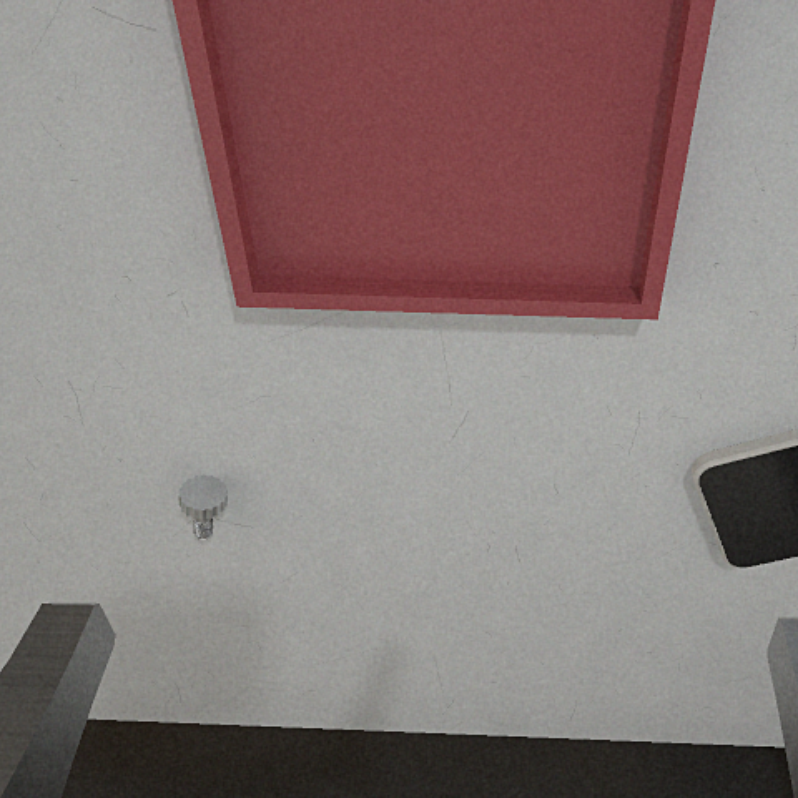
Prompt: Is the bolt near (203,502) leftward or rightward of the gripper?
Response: left

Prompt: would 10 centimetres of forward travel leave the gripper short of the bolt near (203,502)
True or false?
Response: true

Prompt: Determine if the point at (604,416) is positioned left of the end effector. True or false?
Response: false

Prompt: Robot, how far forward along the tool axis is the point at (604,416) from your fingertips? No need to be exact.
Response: 19 centimetres

